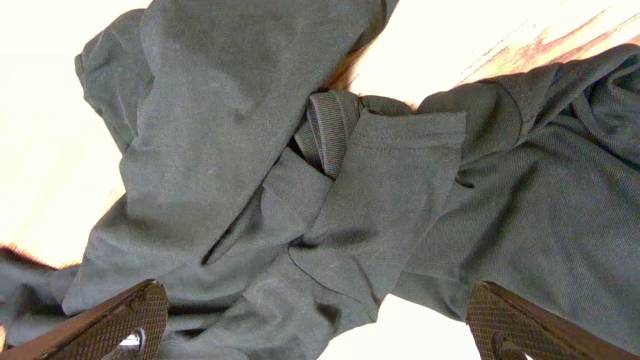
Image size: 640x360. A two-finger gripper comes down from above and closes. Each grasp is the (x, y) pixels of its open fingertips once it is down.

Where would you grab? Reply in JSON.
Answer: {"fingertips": [[183, 199], [233, 264]]}

